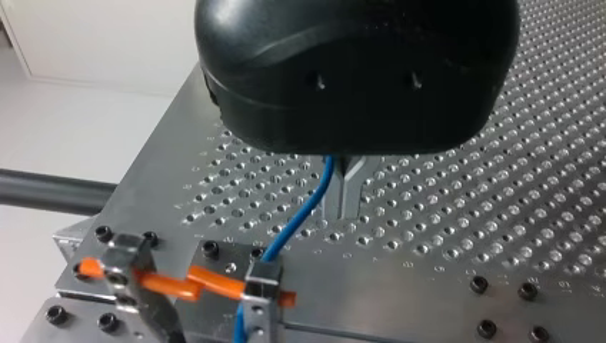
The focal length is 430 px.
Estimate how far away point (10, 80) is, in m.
1.59
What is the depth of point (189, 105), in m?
0.40
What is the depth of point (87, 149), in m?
1.35
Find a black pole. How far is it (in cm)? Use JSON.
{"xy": [35, 190], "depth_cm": 35.8}
